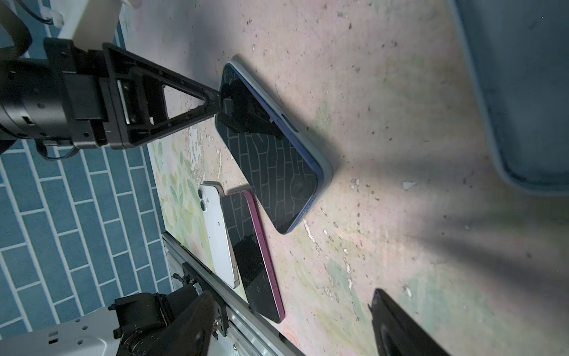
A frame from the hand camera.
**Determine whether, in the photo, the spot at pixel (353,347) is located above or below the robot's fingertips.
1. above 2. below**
2

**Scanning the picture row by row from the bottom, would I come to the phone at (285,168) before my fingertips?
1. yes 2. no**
2

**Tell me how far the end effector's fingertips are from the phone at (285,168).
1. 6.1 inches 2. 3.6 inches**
2

